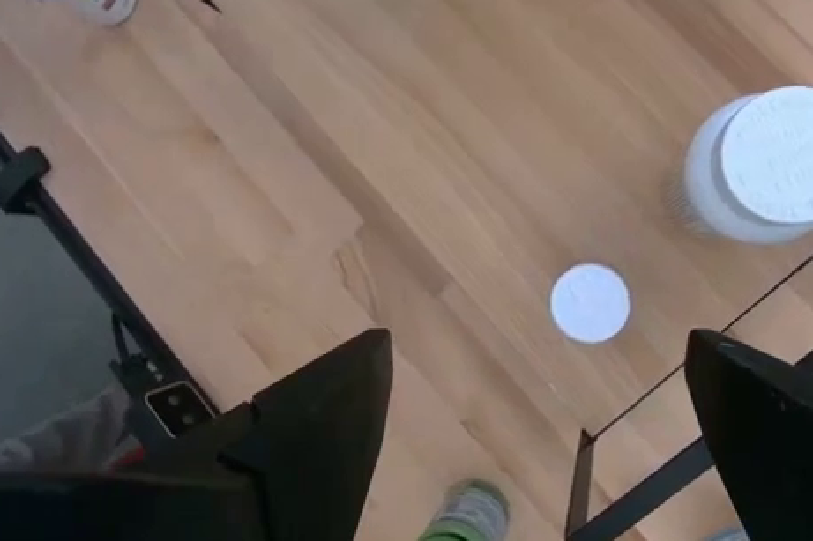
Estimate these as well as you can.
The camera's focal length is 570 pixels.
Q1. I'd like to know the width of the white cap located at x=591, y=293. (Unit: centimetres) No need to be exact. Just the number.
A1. 4

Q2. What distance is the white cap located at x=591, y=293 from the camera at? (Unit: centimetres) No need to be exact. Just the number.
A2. 28

